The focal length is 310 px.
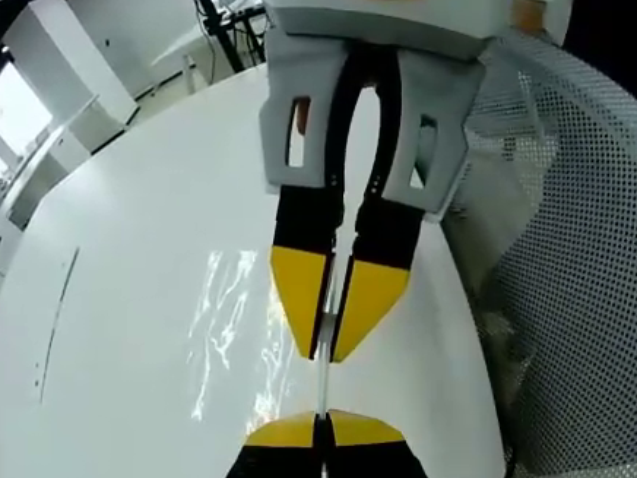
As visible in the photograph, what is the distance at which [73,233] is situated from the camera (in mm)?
515

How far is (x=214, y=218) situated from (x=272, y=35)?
28.9 cm

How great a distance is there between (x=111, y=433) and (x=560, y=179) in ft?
1.488

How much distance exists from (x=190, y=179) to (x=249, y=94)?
243mm

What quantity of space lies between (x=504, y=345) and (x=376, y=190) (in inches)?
6.79

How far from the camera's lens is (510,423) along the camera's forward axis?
0.157 meters

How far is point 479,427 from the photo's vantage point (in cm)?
15.7

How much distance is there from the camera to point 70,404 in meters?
0.262

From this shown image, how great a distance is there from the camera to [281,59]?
99 mm

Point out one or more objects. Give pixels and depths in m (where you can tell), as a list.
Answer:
- grey mesh office chair (630,326)
- thin flat strip (323,382)
- clear plastic zip bag (224,334)
- white table (119,385): 0.259 m

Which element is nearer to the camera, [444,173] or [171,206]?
[444,173]

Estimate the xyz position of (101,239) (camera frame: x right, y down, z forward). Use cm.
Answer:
(-37.7, -0.9, 44.3)

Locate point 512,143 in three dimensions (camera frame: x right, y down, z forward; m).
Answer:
(0.143, -0.074, 0.190)

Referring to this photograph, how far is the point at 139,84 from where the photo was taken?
3799 millimetres

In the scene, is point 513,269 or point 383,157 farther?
point 513,269

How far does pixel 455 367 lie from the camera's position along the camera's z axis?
0.188 metres

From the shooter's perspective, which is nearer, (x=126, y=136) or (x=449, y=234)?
(x=449, y=234)

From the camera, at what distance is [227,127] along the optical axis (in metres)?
0.498
